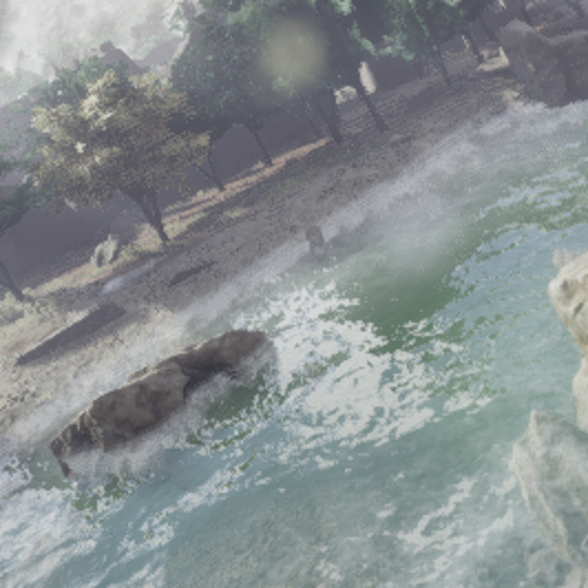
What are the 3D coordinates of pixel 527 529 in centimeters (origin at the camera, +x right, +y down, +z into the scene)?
(380, 364, 1236)

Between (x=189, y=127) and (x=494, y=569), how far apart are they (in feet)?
106

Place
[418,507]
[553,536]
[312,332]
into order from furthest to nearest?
[312,332] > [418,507] > [553,536]

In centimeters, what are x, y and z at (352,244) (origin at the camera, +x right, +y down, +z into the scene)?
(230, -208, 2770)

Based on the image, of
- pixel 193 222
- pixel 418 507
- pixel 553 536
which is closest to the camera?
pixel 553 536

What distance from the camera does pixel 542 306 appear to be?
18.6 m

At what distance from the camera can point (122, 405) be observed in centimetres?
1871

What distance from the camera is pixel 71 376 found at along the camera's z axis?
25615 mm

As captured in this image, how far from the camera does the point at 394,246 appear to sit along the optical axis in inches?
1037

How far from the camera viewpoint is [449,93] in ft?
136

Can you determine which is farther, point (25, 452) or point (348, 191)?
point (348, 191)

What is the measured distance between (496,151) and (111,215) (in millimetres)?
25593

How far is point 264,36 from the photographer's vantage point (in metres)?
34.9

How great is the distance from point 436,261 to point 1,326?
62.9 feet

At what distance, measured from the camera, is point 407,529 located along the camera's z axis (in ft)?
45.5

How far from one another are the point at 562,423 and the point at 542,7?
59.2m

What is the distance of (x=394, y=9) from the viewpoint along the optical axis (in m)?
36.1

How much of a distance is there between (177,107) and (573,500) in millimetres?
24431

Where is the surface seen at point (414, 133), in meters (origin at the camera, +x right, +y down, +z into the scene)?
(6.40, -8.56, 36.39)

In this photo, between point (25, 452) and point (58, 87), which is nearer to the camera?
point (25, 452)

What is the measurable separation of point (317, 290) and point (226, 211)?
11.5m

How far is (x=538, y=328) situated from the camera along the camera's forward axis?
58.0 ft

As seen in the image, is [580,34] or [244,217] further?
[580,34]
